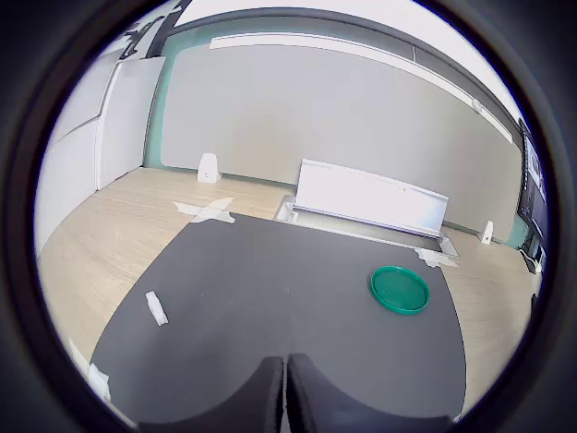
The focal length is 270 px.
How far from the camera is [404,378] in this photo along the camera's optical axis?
0.164 meters

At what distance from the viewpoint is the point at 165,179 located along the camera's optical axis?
1.667 feet

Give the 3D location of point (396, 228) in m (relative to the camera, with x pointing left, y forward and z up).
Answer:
(-0.205, 0.464, -0.022)

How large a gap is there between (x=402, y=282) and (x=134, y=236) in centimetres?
37.5

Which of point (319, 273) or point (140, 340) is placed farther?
point (319, 273)

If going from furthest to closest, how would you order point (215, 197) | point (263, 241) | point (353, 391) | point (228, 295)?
point (215, 197)
point (263, 241)
point (228, 295)
point (353, 391)

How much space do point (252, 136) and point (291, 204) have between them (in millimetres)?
150

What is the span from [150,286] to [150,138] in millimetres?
463

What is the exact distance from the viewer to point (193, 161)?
517 millimetres

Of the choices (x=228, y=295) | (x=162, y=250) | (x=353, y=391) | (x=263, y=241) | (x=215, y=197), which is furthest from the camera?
(x=215, y=197)

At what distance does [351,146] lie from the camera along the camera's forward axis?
445 millimetres

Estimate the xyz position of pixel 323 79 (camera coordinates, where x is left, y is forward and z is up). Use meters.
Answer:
(-0.061, 0.399, 0.247)

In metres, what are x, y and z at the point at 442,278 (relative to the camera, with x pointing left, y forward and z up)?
(-0.228, 0.310, -0.090)

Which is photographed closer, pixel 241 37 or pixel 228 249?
pixel 228 249

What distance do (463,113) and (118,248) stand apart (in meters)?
0.663

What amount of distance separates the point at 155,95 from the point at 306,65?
392 millimetres

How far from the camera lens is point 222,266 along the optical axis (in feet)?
0.949

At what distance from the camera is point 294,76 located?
15.95 inches

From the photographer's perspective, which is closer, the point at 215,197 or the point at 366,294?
the point at 366,294

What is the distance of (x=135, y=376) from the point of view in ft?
0.406

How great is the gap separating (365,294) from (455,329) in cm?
14.1

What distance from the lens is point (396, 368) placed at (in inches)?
6.94

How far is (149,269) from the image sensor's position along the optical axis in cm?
25.9
